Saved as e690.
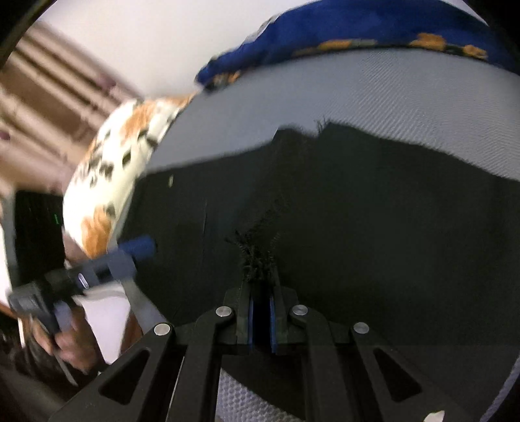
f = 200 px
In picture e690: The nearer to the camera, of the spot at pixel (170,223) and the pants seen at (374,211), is the pants seen at (374,211).
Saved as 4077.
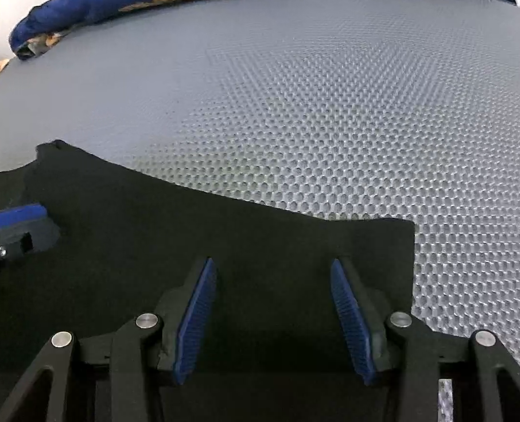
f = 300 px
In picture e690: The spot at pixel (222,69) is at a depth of 40 cm.
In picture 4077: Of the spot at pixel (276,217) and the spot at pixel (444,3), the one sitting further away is the spot at pixel (444,3).
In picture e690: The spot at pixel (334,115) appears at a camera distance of 19 cm.
